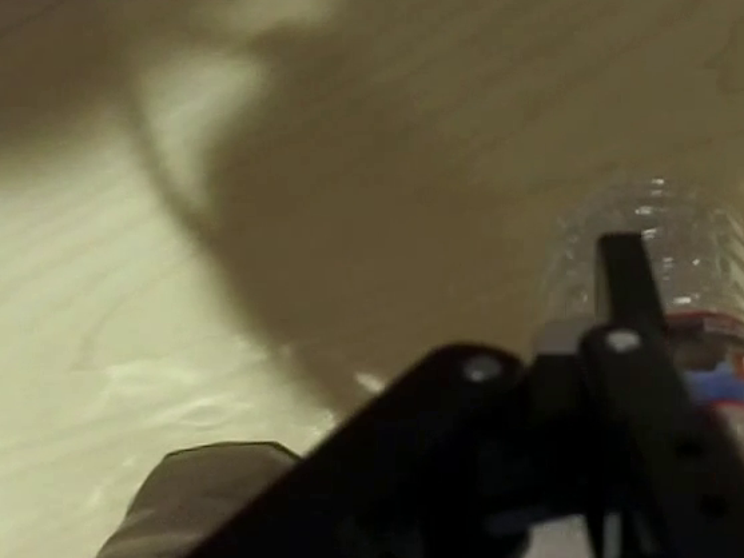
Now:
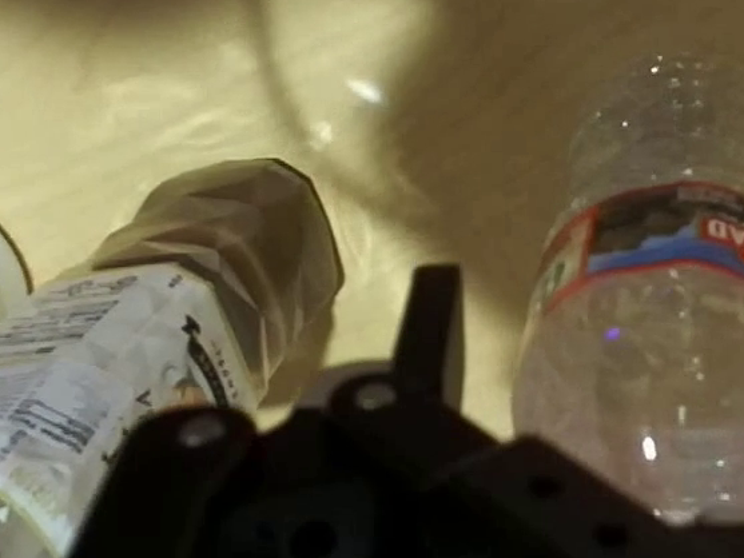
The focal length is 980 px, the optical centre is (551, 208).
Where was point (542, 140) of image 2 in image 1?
hidden
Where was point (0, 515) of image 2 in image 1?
out of view
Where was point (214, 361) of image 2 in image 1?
out of view
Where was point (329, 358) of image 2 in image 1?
out of view
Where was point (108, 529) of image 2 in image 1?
on the gripper
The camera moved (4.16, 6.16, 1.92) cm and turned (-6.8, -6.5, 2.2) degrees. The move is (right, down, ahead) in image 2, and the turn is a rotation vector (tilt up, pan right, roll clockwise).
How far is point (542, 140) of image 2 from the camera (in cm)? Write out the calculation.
In image 1: hidden, so can't triangulate
Estimated depth ≈ 32.9 cm
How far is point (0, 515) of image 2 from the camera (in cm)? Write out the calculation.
In image 1: out of view, so can't triangulate
Estimated depth ≈ 20.0 cm
